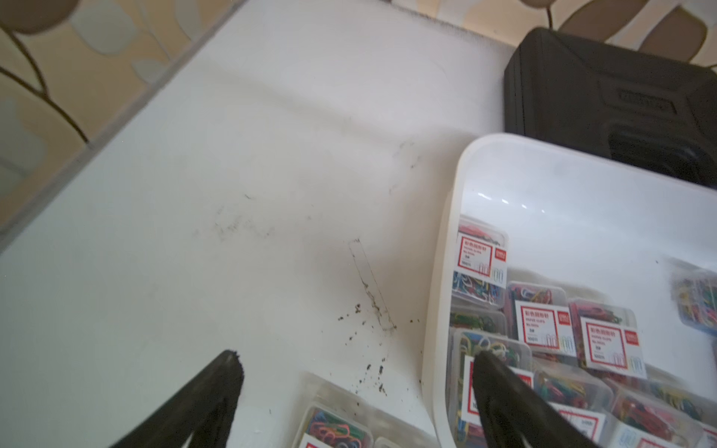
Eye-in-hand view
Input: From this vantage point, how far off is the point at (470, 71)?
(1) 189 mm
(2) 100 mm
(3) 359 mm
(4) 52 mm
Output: (3) 359 mm
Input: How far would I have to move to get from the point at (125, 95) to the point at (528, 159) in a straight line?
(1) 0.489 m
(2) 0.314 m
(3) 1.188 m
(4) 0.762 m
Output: (1) 0.489 m
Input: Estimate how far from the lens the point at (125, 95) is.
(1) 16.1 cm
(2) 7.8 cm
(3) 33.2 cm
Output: (3) 33.2 cm
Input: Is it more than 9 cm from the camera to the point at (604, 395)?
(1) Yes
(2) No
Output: (1) Yes
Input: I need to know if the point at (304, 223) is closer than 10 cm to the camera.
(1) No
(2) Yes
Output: (1) No
